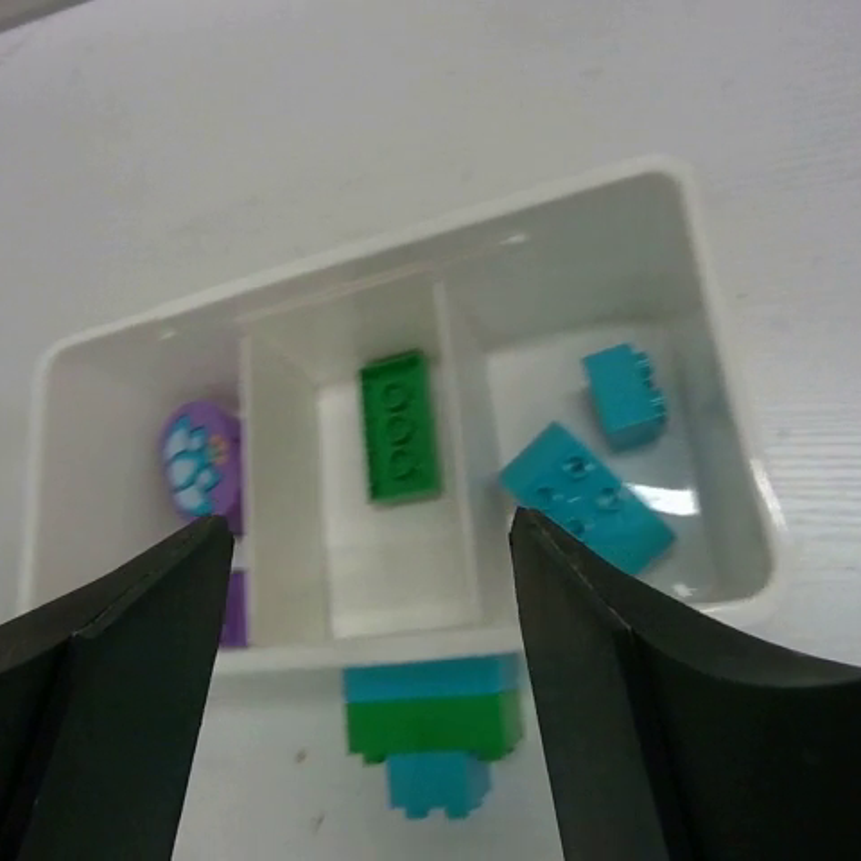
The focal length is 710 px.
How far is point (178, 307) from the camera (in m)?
0.279
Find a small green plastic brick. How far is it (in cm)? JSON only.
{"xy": [393, 384], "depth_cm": 31.9}
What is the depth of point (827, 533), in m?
0.256
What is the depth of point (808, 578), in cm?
25.5
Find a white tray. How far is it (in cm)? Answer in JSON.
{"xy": [508, 287], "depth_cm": 27.2}
